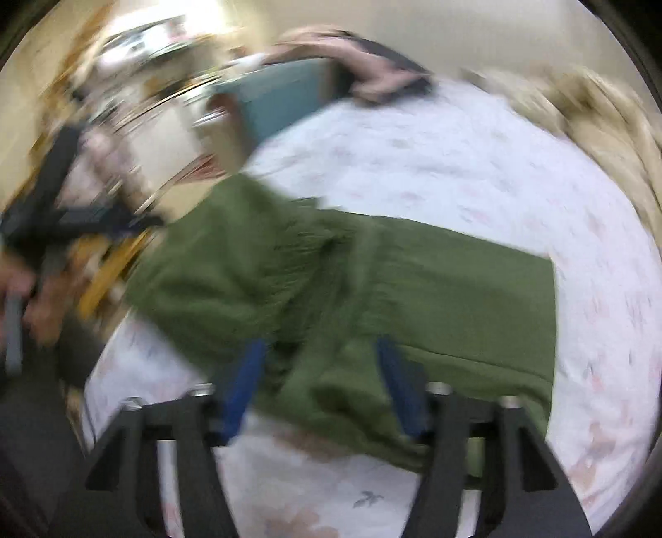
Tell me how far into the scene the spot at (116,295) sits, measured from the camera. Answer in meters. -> The spot at (116,295) sits about 1.142 meters away.
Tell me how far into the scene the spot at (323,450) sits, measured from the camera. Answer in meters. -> The spot at (323,450) sits about 0.168 meters away.
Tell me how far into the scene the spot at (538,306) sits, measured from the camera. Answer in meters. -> The spot at (538,306) sits about 0.167 meters away.
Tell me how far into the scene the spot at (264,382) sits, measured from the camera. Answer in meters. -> The spot at (264,382) sits about 0.193 meters away.
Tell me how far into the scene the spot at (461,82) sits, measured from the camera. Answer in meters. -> The spot at (461,82) sits about 0.913 meters away.
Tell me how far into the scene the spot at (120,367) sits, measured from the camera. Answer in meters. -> The spot at (120,367) sits about 0.249 meters away.
